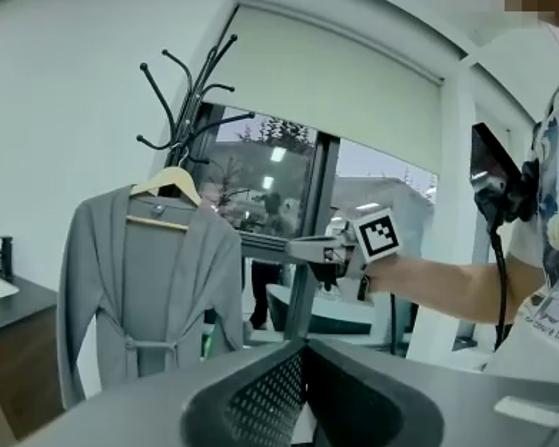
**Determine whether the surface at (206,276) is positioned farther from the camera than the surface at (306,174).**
No

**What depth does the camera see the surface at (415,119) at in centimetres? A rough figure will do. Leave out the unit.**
116

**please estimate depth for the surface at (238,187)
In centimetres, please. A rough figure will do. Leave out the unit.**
113

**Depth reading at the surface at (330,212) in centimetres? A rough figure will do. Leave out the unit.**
110

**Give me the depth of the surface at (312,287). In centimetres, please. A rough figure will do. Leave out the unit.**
104

